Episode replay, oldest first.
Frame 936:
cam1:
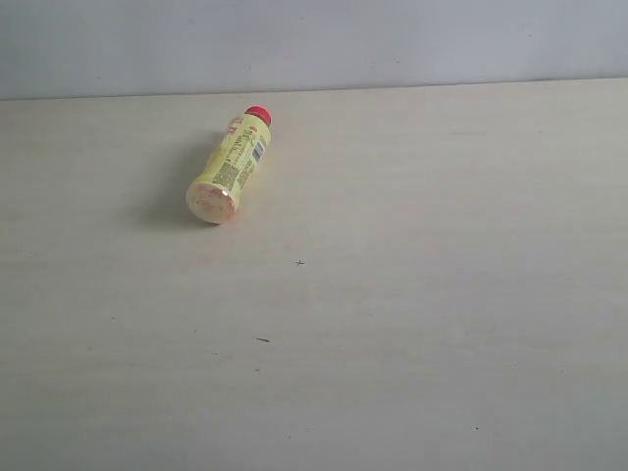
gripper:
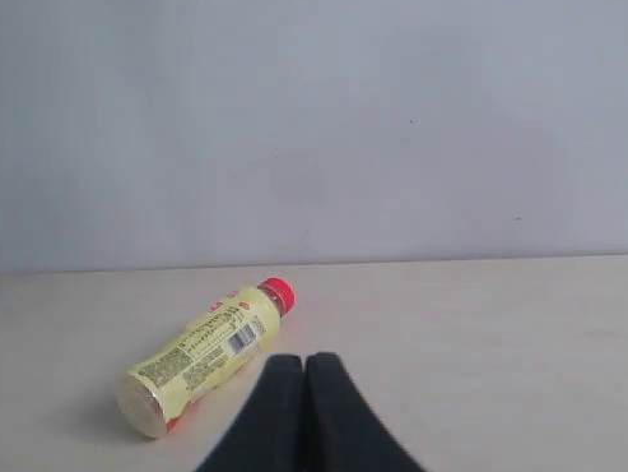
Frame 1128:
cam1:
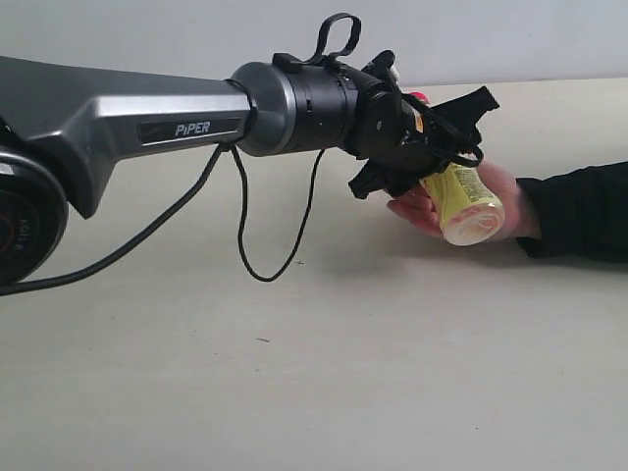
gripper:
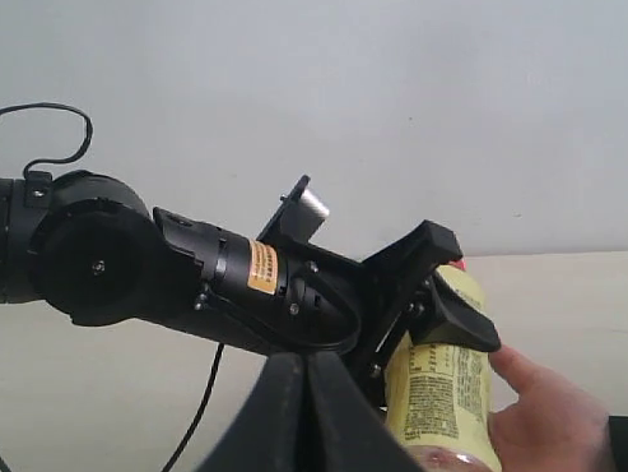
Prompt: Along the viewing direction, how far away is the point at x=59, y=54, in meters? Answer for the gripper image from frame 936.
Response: I'd estimate 0.708 m.

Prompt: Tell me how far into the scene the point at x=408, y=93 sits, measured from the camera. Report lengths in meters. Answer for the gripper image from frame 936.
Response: 0.635 m or so.

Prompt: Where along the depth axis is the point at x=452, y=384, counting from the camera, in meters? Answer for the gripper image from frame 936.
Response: I'd estimate 0.516 m.

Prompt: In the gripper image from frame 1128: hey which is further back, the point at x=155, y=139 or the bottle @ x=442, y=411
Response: The point at x=155, y=139, by depth.

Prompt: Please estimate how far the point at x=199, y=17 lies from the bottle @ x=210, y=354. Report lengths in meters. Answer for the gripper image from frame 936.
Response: Looks like 0.346 m.

